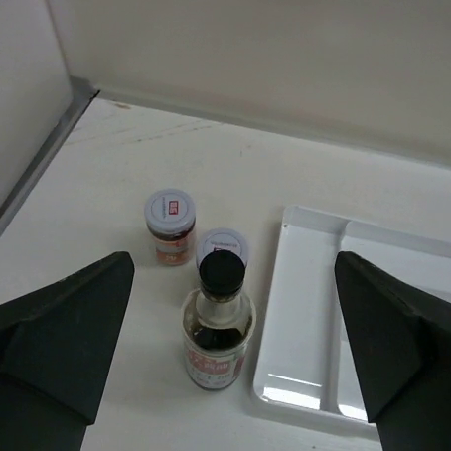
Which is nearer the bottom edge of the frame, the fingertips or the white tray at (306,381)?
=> The white tray at (306,381) is nearer the bottom of the frame than the fingertips.
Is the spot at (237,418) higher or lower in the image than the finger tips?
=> In the image, the spot at (237,418) appears lower than the finger tips.
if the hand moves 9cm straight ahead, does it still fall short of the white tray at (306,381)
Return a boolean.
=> False
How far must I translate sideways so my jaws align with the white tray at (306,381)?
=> Looks like 0.078m right.
